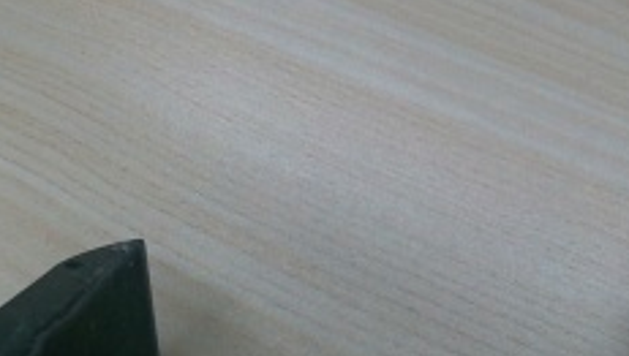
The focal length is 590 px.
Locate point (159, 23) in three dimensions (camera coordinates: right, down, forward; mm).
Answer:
(-34, -35, 141)

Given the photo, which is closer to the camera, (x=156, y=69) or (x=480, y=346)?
(x=480, y=346)

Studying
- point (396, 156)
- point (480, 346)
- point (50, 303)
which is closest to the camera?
point (50, 303)

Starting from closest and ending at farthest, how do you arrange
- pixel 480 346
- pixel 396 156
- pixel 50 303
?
pixel 50 303 → pixel 480 346 → pixel 396 156

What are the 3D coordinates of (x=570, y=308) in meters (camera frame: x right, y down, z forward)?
(0.044, 0.023, 0.097)

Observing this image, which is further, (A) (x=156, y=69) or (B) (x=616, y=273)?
(A) (x=156, y=69)

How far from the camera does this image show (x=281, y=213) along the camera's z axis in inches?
4.42

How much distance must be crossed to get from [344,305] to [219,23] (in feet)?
0.24

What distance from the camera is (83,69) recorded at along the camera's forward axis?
0.14 metres

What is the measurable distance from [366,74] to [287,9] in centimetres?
2.7

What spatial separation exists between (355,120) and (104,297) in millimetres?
65

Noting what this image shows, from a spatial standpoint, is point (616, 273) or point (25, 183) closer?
point (616, 273)

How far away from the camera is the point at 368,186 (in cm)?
11.4

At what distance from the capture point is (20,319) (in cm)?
6.5

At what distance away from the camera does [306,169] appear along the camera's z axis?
4.60 inches

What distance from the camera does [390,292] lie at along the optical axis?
0.10 metres

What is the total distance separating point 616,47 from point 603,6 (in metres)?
0.01

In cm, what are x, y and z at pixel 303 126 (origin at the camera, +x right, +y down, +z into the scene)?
(-0.2, -1.0, 12.2)

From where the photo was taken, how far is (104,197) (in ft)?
0.39

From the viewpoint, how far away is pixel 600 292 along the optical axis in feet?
0.32

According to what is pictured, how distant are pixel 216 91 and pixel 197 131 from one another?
11 millimetres

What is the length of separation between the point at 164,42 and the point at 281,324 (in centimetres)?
7.2

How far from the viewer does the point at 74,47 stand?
13.9 cm
